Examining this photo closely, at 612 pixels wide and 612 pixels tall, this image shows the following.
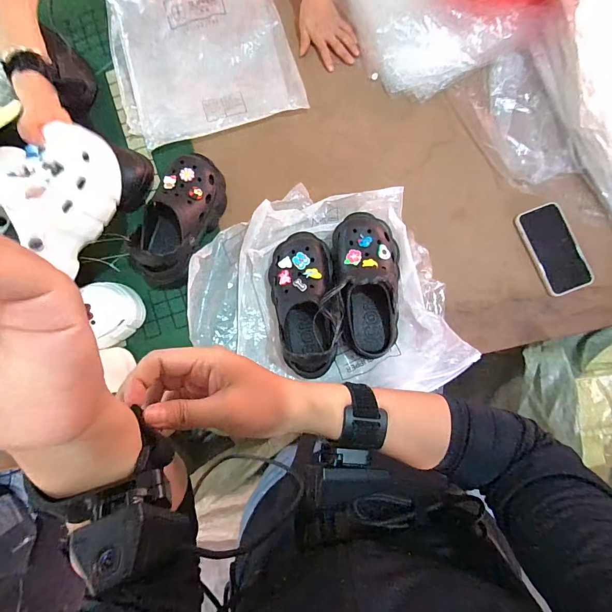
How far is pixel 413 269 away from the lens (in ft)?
1.996

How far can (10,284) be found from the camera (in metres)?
0.105

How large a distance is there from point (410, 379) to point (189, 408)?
44.1cm

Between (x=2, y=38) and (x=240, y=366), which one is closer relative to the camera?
(x=240, y=366)

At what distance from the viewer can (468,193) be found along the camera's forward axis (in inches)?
25.55

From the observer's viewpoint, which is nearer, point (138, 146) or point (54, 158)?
point (54, 158)

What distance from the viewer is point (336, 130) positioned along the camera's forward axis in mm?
690

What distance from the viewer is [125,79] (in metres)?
0.685

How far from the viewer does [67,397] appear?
5.46 inches

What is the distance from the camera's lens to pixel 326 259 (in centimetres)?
61.2

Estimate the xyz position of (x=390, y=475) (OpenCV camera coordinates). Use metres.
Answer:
(0.080, 0.160, 0.335)

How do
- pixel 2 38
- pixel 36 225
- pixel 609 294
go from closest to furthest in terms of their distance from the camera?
1. pixel 36 225
2. pixel 2 38
3. pixel 609 294

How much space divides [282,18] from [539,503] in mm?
880

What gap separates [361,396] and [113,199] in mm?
437

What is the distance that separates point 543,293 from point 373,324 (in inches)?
12.72

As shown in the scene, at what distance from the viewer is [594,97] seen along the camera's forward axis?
0.597m

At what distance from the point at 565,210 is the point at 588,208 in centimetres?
3.5

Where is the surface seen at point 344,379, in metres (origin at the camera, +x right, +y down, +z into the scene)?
(0.068, 0.129, 0.619)

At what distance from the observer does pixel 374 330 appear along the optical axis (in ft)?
1.932

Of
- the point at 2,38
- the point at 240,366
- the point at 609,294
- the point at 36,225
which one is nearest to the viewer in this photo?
the point at 240,366

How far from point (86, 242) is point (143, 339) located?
216 millimetres

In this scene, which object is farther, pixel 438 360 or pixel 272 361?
pixel 272 361

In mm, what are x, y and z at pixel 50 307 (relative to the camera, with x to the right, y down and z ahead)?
(-87, 1, 120)
